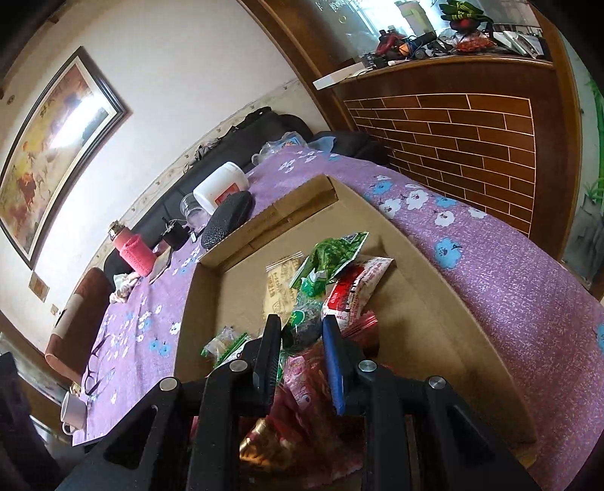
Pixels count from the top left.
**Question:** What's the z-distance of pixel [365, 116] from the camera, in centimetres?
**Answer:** 94.9 cm

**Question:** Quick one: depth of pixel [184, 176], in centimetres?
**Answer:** 139.2 cm

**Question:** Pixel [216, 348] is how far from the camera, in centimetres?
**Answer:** 18.6 cm

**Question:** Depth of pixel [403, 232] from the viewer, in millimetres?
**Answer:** 178 mm

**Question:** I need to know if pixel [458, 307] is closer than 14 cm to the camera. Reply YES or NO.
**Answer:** YES

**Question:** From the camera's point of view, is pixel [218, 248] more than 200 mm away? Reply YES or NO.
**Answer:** YES

